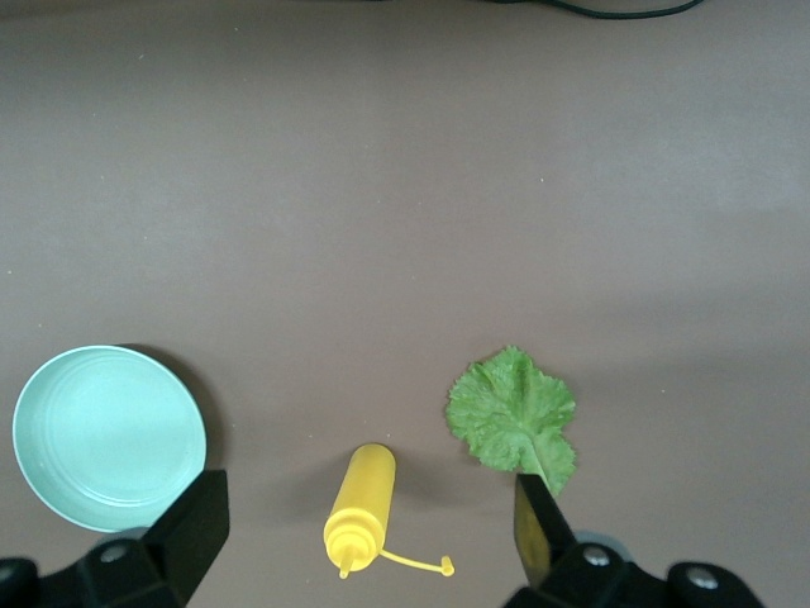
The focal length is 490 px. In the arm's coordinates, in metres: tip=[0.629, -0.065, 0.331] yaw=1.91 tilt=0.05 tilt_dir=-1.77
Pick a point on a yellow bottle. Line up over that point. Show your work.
Yellow bottle: at (356, 526)
Spot straight below the gripper: (407, 335)
Error right in the picture ≈ -0.036 m
Error up in the picture ≈ -0.122 m
Picture right, in the arm's axes = (cos(yaw), sin(yaw)) = (cos(1.91), sin(1.91)) = (-0.333, 0.943)
Picture up, in the arm's axes = (-sin(yaw), cos(yaw)) = (-0.943, -0.333)
Move = error right * picture right + error up * picture up = -0.036 * (-0.333, 0.943) + (-0.122) * (-0.943, -0.333) = (0.127, 0.007) m
New position = tip + move = (0.629, -0.065) + (0.127, 0.007) = (0.756, -0.058) m
Length of the move = sqrt(0.127^2 + 0.007^2) = 0.127 m
Lined up already (within 0.02 m)? 0.127 >= 0.02, so no
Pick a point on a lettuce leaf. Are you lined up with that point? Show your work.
Lettuce leaf: at (510, 411)
Spot straight below the gripper: (407, 335)
Error right in the picture ≈ 0.101 m
Error up in the picture ≈ -0.076 m
Picture right, in the arm's axes = (cos(yaw), sin(yaw)) = (cos(1.91), sin(1.91)) = (-0.333, 0.943)
Picture up, in the arm's axes = (-sin(yaw), cos(yaw)) = (-0.943, -0.333)
Move = error right * picture right + error up * picture up = 0.101 * (-0.333, 0.943) + (-0.076) * (-0.943, -0.333) = (0.038, 0.121) m
New position = tip + move = (0.629, -0.065) + (0.038, 0.121) = (0.667, 0.056) m
Length of the move = sqrt(0.038^2 + 0.121^2) = 0.127 m
Lined up (within 0.02 m)? 0.127 >= 0.02, so no
